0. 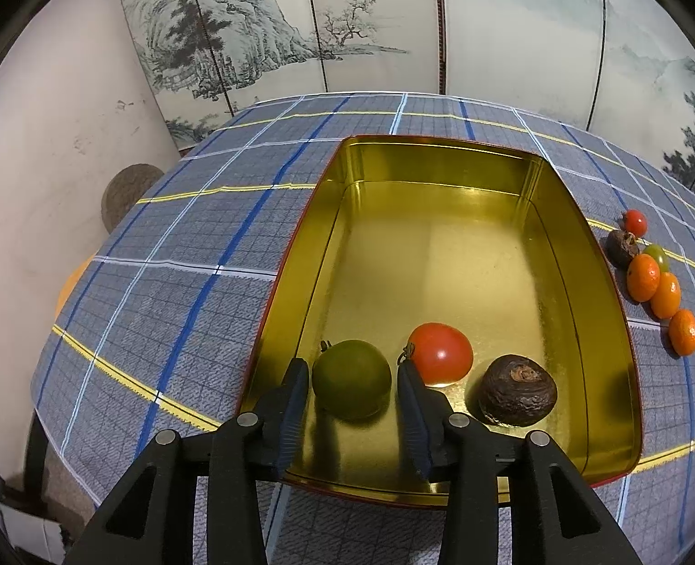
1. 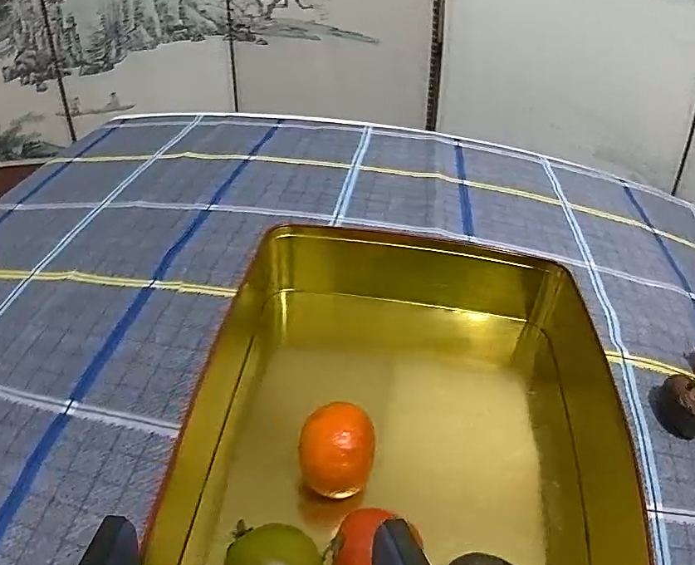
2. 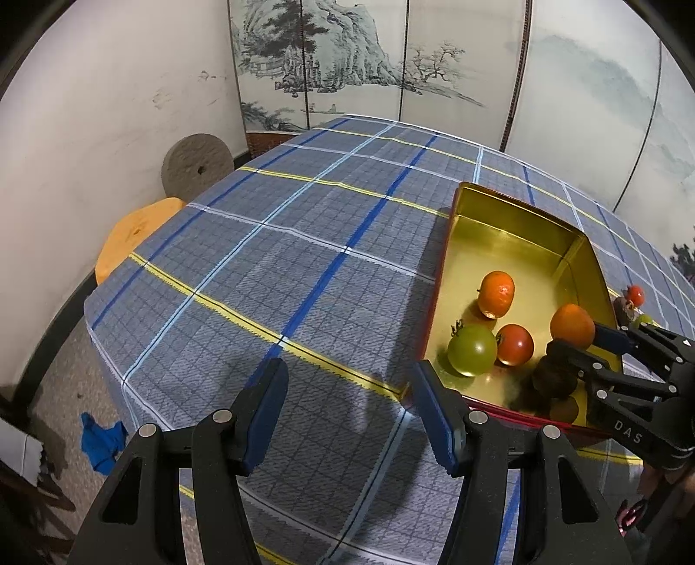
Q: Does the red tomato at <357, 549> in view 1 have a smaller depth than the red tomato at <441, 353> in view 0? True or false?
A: false
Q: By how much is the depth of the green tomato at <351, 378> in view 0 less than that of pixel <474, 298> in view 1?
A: 19.7 cm
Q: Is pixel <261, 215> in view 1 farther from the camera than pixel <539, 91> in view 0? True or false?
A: false
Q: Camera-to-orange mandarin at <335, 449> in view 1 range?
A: 18.6 cm
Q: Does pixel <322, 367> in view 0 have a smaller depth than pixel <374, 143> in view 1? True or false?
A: true
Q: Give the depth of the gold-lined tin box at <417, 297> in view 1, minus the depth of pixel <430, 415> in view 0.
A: 23.5 cm
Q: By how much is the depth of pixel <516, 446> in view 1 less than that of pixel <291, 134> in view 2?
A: 105.6 cm
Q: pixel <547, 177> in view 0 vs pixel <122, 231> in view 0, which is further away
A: pixel <122, 231> in view 0
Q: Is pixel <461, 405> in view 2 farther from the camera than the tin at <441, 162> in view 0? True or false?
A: false
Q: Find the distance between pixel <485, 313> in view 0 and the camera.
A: 15.5 cm
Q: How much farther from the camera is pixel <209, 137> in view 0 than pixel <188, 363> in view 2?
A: 24.1 cm
